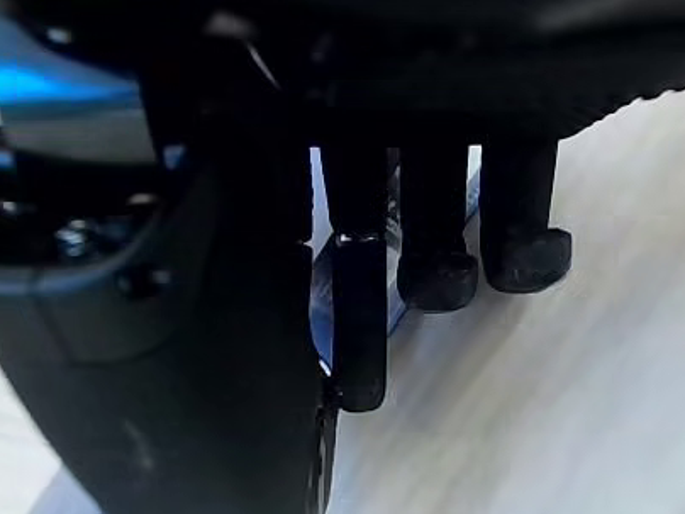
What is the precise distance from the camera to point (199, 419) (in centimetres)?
5.7

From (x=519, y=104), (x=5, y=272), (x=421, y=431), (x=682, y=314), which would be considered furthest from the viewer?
(x=421, y=431)

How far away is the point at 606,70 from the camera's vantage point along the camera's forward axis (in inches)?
2.41

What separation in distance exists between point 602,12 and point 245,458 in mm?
62

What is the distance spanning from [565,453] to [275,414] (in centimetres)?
6.7

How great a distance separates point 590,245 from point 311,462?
0.077m

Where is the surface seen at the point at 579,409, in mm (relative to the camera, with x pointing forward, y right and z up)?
(98, 48, -31)

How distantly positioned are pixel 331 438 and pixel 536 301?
0.061 metres

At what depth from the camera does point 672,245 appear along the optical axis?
96 millimetres

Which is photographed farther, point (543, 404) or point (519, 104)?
point (543, 404)

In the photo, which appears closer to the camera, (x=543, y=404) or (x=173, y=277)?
(x=173, y=277)

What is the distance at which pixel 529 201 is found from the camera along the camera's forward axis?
0.117 meters

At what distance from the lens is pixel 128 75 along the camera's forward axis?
5.0cm

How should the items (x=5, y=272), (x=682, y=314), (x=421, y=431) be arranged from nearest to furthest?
(x=5, y=272) → (x=682, y=314) → (x=421, y=431)

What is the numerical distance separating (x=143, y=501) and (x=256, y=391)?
1.8 centimetres

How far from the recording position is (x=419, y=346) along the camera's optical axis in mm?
133

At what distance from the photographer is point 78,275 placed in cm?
4.5

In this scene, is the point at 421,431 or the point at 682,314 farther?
the point at 421,431

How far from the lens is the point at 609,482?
9.7 cm

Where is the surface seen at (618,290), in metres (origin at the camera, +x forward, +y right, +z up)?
(0.101, 0.057, -0.007)

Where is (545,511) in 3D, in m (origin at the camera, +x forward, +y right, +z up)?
(0.108, 0.046, -0.058)

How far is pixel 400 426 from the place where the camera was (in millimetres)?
130
